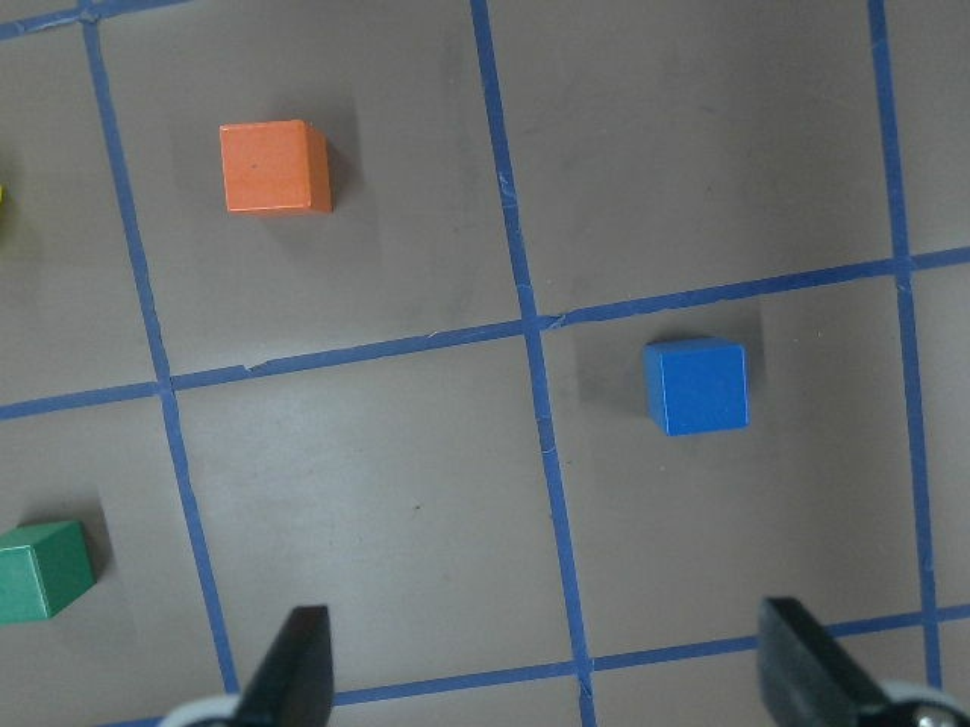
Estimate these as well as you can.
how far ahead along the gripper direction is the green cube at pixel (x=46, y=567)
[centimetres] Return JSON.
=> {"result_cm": 27.2}
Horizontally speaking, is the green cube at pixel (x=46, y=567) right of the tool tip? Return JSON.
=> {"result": false}
